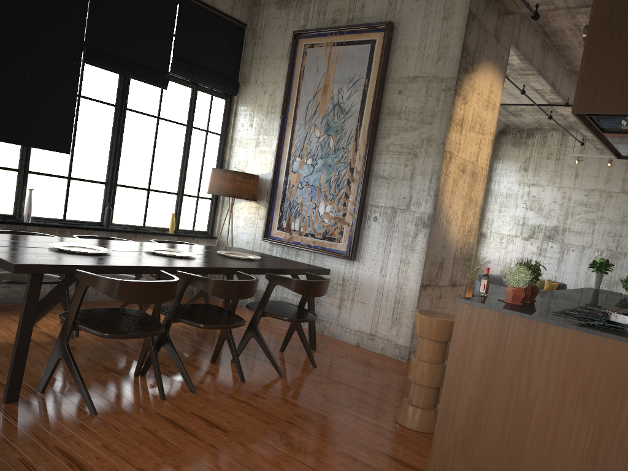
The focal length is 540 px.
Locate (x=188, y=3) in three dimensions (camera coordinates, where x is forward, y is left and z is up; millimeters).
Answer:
(7733, 1784, 3552)

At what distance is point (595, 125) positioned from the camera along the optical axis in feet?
11.5

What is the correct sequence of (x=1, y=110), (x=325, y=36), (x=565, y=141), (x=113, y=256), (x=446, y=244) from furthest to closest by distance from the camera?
(x=565, y=141), (x=325, y=36), (x=446, y=244), (x=1, y=110), (x=113, y=256)

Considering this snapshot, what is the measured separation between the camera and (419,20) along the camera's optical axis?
6.80 m

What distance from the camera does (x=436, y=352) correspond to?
4.55 metres

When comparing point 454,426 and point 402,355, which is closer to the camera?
point 454,426

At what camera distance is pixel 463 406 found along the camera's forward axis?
11.7 feet

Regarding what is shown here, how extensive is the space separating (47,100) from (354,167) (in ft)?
12.6

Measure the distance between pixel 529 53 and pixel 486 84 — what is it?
2.50m

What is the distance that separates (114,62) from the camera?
6.97 m

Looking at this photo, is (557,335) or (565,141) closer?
(557,335)

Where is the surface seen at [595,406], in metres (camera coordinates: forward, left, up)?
(3.10, -1.61, -0.88)

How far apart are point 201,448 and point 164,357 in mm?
1946

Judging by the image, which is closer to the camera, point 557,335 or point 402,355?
point 557,335

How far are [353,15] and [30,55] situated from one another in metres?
4.09

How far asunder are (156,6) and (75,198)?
2.81 meters

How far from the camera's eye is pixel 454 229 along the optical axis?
23.5ft

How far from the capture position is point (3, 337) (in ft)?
17.2

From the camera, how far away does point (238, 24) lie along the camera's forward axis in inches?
335

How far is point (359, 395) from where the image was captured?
5224 mm

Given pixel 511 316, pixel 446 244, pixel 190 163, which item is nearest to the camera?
pixel 511 316

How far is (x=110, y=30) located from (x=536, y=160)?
1357 centimetres

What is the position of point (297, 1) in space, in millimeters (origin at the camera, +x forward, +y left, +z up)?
(8044, 250, 3722)
